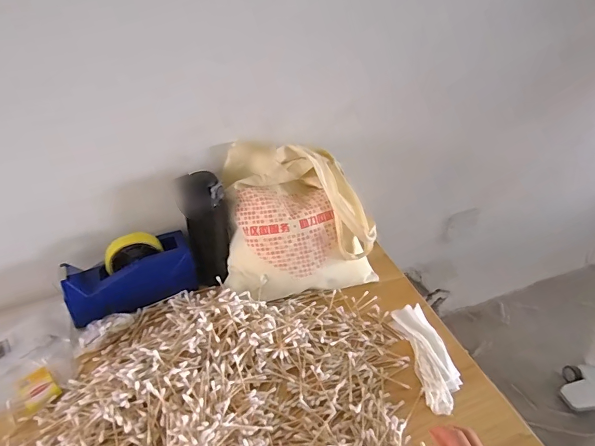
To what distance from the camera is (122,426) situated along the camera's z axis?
1.646 feet

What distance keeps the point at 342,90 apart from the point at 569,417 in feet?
3.637

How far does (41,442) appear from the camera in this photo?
0.513 m

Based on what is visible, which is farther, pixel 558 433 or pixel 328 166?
pixel 558 433

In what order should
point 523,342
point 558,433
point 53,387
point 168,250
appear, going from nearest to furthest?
point 53,387 < point 168,250 < point 558,433 < point 523,342

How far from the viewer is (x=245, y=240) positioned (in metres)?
0.656

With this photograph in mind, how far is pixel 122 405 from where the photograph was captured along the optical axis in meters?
0.518

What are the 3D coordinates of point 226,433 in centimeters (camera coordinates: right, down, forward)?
(-8.6, 25.5, 48.0)

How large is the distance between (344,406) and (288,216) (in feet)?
0.958

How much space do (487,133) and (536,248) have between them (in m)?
0.353

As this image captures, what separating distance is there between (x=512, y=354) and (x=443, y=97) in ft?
2.670

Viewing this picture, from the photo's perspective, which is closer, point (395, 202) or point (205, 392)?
point (205, 392)

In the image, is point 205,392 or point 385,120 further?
point 385,120

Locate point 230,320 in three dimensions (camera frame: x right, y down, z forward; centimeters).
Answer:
(-10.3, 15.0, 61.0)

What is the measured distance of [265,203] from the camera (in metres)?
0.640

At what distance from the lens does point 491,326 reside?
1.276 m

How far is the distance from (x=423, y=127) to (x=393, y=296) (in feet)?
1.949

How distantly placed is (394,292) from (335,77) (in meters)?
0.747

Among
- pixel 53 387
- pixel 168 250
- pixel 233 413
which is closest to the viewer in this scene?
pixel 233 413

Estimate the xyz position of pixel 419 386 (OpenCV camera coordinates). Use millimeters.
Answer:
(182, 245, 593)

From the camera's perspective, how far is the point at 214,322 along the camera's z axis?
611 mm

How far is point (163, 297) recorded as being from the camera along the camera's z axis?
0.673m

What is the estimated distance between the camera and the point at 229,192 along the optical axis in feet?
2.154
